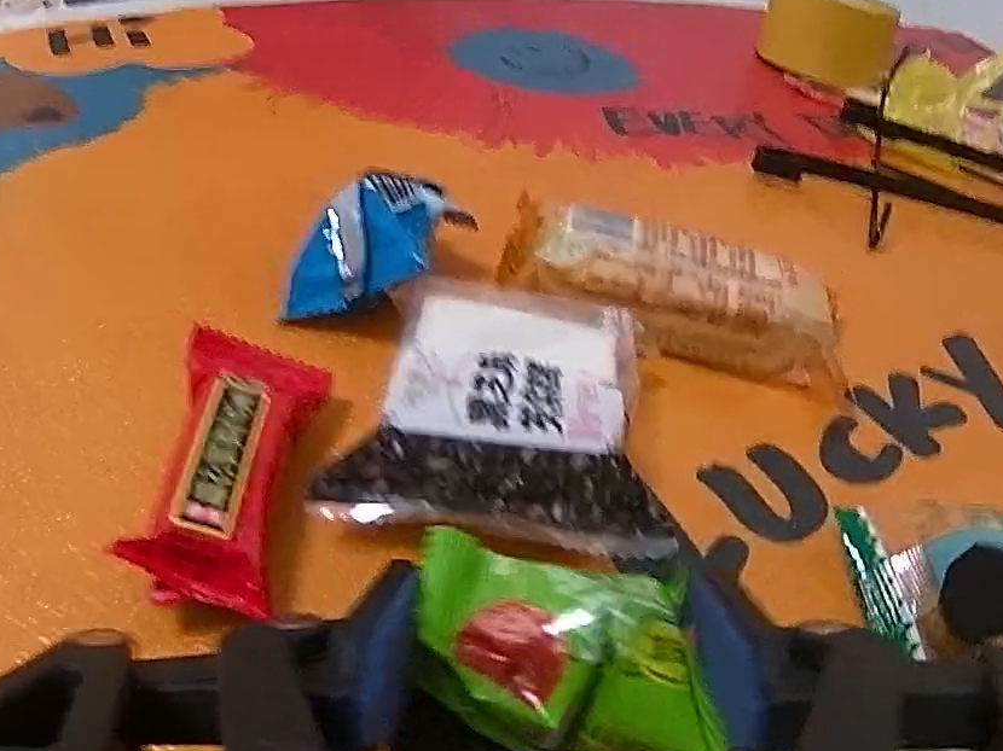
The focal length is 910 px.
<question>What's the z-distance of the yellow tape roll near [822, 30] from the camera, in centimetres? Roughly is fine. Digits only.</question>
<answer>47</answer>
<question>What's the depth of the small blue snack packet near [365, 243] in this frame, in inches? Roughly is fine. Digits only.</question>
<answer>9</answer>
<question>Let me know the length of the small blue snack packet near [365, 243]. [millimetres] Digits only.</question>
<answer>56</answer>
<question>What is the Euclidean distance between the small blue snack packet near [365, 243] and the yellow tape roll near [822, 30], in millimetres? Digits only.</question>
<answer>348</answer>
